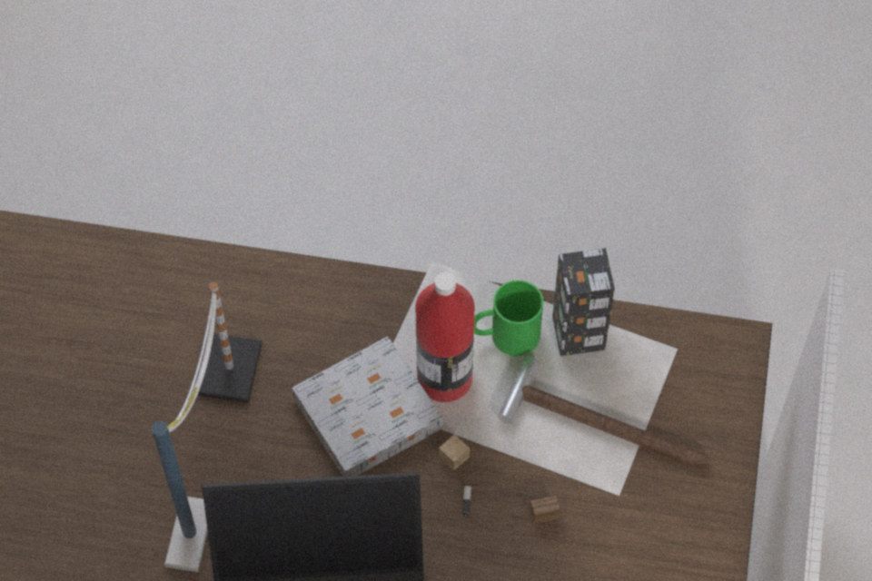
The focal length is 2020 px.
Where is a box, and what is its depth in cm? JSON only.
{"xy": [367, 408], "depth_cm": 311.1}
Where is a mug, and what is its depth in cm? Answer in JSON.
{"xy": [514, 318], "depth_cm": 322.5}
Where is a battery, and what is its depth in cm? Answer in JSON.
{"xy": [467, 500], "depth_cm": 306.8}
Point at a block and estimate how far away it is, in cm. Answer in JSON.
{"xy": [544, 509], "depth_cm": 303.4}
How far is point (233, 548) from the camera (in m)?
2.963
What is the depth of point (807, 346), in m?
3.253
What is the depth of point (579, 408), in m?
3.124
